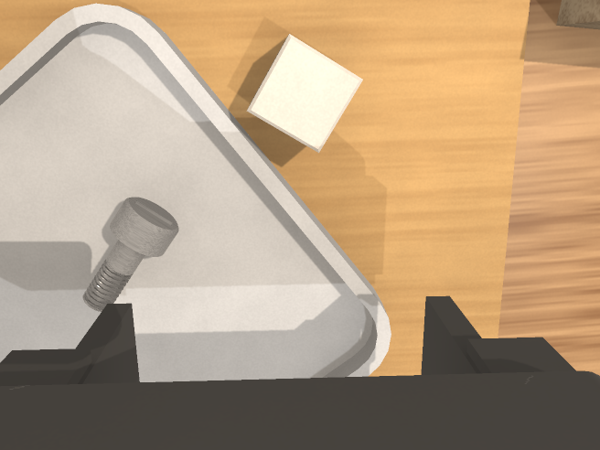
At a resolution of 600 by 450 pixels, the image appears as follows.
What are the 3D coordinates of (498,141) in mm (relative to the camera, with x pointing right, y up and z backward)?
(66, 28, -177)

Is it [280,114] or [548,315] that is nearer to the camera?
[280,114]

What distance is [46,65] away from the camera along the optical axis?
6.32 inches

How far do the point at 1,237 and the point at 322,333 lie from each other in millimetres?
114

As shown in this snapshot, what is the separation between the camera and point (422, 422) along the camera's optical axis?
0.080 metres

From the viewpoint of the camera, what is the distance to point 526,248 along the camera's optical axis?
191mm

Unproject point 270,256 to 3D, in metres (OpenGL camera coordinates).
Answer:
(-0.010, -0.011, -0.183)

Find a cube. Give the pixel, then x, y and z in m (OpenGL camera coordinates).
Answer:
(304,93), at (0.001, 0.036, -0.147)

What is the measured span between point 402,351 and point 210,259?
79 mm

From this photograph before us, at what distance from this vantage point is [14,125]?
166 millimetres

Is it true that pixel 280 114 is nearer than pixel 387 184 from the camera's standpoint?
Yes

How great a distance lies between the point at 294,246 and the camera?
18.2 centimetres

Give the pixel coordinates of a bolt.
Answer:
[135,241]

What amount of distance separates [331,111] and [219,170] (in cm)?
4.5

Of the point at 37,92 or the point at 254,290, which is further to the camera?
the point at 254,290

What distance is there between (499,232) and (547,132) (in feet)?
0.121

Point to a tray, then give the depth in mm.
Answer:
[156, 146], 170 mm

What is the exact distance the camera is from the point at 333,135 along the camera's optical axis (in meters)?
0.174

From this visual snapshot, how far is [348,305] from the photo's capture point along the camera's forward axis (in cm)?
19.0

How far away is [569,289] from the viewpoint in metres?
0.197
